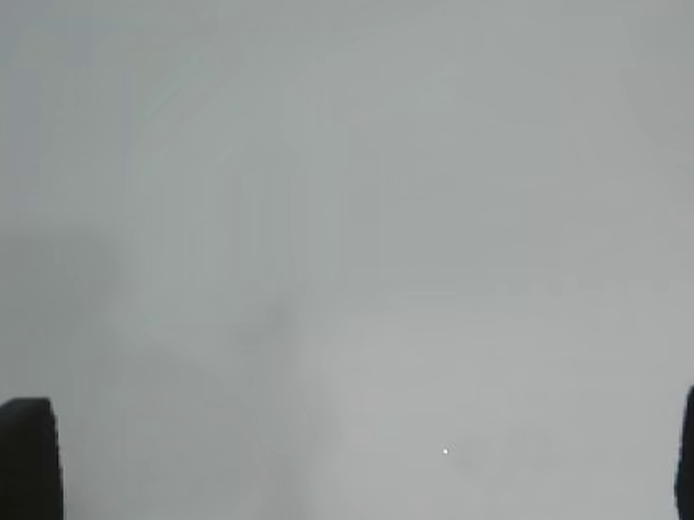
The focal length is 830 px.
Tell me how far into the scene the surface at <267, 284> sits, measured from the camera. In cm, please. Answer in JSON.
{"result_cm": 44.9}
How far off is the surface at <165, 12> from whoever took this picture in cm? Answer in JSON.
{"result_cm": 56.4}
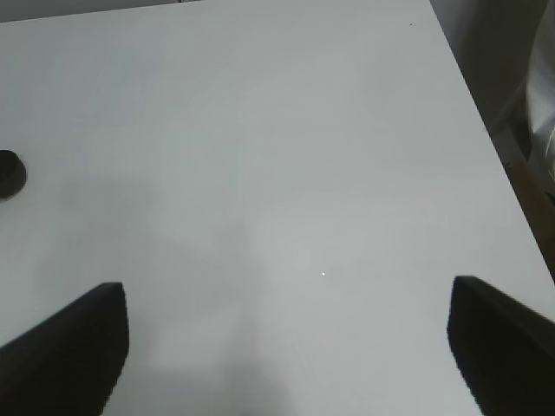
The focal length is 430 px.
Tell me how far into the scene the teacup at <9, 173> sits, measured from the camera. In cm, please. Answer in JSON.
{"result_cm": 46.2}
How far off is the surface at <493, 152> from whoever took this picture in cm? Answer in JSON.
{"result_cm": 47.6}
